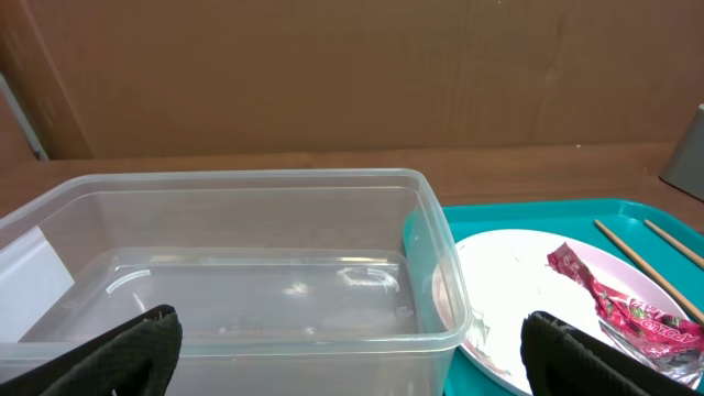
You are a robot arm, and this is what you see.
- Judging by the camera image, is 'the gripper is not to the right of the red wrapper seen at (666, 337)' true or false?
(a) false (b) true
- b
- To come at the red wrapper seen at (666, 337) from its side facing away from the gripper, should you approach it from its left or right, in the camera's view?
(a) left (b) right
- b
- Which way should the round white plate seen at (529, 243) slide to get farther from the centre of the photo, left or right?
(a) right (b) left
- a
